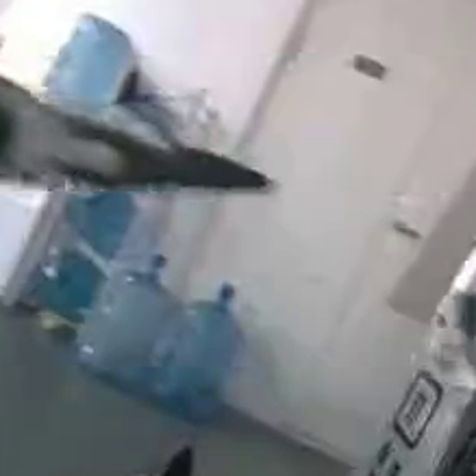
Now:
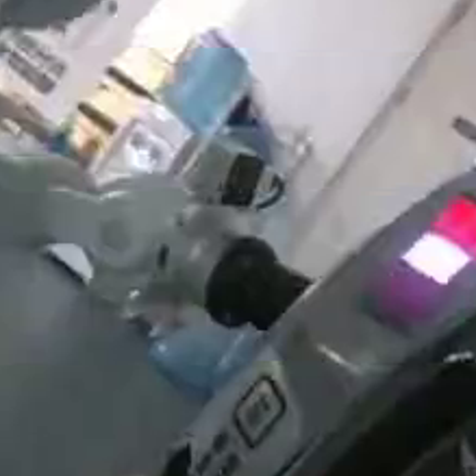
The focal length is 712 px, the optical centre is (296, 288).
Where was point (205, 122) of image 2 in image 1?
[96, 106]
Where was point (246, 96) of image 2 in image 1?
[134, 73]
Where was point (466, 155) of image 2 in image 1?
[376, 92]
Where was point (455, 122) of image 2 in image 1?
[356, 62]
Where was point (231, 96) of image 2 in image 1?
[118, 76]
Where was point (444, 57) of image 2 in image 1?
out of view
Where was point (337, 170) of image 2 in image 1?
[245, 133]
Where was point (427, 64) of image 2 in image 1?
[316, 5]
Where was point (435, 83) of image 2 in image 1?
[329, 24]
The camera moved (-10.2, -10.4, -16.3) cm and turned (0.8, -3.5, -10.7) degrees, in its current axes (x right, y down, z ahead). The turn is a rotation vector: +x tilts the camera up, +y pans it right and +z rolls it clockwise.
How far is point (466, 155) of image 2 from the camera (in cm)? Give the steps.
Same point in image 1: (376, 92)
Lens distortion: small
With the camera's turn undone = (376, 92) rotated by (-0.8, 3.5, 10.7) degrees = (454, 123)
Parallax in y = 123 - 155 = -32 px
Pixels from centre = 123 - 288 = -165 px
Depth = (focal length * move down - pixels from centre * move ahead) / parallax = (712 * (-10.4) - (-165) * (-16.3)) / (-32) = (-7404.8 - 2689.5) / (-32) = -10094.3 / (-32) = 315.4 cm
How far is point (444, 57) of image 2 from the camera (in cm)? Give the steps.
Same point in image 1: out of view, so can't triangulate
Depth by eye ≈ 319.1 cm
